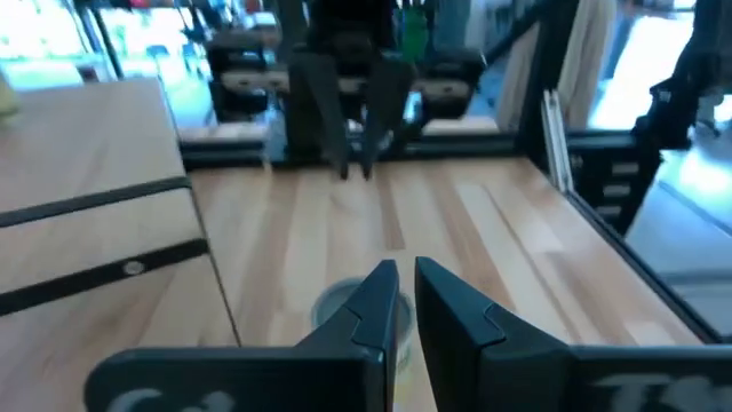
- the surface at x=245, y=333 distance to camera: 0.32 meters
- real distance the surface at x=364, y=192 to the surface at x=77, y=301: 0.34 meters
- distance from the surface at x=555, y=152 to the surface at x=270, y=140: 0.44 meters
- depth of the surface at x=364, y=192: 0.51 meters
